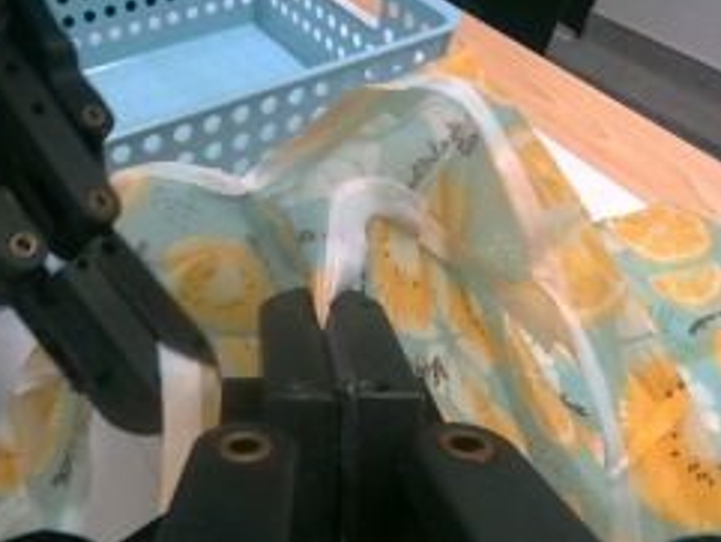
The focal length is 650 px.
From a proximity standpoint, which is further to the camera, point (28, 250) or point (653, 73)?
point (653, 73)

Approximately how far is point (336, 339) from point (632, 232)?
11.55 inches

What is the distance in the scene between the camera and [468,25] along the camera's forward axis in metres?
0.57

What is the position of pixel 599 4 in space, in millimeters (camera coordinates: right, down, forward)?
(603, -682, 1819)

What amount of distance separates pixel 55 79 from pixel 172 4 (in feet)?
1.17

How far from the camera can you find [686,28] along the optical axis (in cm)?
167.4

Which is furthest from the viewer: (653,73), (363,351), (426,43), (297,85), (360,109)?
(653,73)

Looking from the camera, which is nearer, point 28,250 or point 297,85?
point 28,250

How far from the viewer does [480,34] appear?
0.56 meters

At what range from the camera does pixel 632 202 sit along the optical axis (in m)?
0.39

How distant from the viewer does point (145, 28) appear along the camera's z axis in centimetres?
45.1

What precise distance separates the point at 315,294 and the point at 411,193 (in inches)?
1.64

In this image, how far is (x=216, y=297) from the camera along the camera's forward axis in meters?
0.15

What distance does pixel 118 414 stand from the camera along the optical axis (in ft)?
0.41

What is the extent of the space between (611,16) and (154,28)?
5.341 ft

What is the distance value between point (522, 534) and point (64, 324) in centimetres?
9.4

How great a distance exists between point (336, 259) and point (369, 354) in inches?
1.32

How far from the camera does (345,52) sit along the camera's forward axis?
1.414 ft

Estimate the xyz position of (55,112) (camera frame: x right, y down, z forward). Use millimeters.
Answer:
(-65, -34, 132)

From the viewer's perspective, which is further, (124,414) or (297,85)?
(297,85)

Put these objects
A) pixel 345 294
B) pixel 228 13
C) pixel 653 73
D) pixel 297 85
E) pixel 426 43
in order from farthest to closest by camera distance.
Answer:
1. pixel 653 73
2. pixel 228 13
3. pixel 426 43
4. pixel 297 85
5. pixel 345 294

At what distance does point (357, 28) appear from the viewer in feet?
1.36

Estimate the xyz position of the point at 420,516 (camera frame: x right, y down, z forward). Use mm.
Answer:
(6, 25, 67)
